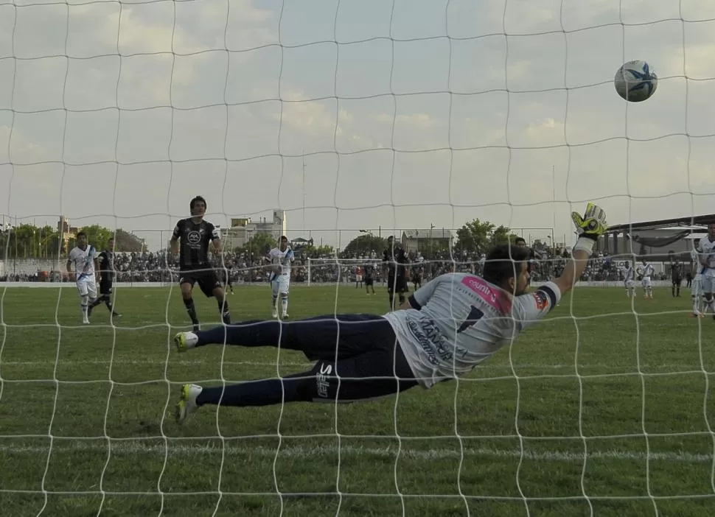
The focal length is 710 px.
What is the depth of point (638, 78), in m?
4.223
